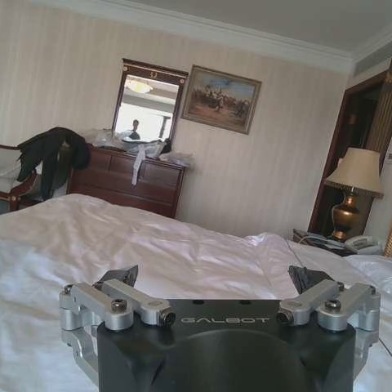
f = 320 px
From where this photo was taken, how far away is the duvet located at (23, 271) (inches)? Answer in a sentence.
From where the picture was taken, the duvet located at (23, 271) is about 31.5 inches away.
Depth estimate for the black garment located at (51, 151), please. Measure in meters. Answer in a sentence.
The black garment located at (51, 151) sits 2.940 meters from the camera.
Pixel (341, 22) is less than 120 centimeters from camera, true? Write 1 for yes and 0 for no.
0
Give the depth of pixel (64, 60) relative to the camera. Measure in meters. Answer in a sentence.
The distance between the lens and pixel (64, 60) is 3.667 meters.
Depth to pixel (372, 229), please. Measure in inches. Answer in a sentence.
Looking through the camera, pixel (372, 229) is about 97.5 inches away.
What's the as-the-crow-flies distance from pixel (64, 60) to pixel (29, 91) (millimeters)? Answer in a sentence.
The Euclidean distance from pixel (64, 60) to pixel (29, 91) measures 554 millimeters.
